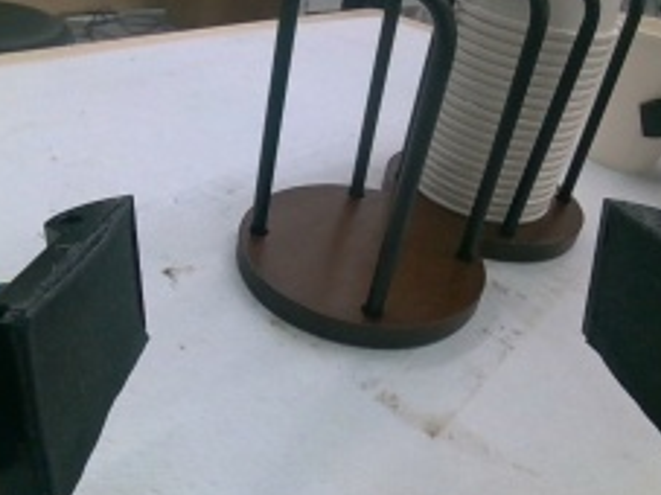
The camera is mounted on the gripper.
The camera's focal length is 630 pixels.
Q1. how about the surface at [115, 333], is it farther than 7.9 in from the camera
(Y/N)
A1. N

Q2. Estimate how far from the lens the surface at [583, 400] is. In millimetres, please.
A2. 236

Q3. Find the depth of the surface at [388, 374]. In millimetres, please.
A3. 230

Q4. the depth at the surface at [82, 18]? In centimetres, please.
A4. 266.1

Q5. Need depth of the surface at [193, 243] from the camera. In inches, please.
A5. 10.9

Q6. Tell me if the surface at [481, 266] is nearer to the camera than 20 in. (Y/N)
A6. Y

